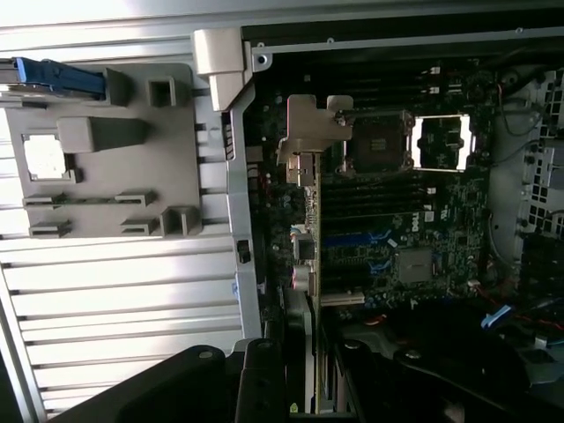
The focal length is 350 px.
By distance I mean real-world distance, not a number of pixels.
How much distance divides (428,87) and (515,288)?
0.983 feet

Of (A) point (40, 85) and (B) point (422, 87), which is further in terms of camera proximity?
(B) point (422, 87)

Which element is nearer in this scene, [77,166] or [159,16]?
[159,16]

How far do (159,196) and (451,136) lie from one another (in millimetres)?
365

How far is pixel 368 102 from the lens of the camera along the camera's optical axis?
1.310ft

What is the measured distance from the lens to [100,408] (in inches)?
2.91

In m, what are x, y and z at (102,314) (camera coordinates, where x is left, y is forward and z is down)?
(0.249, 0.481, 0.137)

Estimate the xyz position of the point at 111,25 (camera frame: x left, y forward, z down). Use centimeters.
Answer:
(19.2, 38.9, -21.5)

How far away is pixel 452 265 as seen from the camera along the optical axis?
459 millimetres

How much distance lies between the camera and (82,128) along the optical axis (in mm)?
278

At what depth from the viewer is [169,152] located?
0.423 m

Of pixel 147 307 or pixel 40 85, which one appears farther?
pixel 147 307

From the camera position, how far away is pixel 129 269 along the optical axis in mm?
465

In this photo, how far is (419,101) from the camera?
1.311ft

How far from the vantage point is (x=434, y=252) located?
17.83 inches

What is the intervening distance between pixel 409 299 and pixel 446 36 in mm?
334

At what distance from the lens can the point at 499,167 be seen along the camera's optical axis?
1.453 ft

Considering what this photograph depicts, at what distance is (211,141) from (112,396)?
0.375 meters

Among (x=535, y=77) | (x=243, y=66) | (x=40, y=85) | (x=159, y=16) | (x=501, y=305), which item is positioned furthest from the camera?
(x=501, y=305)

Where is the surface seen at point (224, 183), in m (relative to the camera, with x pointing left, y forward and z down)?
(0.072, 0.440, -0.041)

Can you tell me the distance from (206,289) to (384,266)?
24.0 cm

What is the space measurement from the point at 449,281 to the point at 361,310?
125 millimetres

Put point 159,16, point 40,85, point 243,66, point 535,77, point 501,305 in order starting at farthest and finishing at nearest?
point 501,305, point 535,77, point 159,16, point 40,85, point 243,66
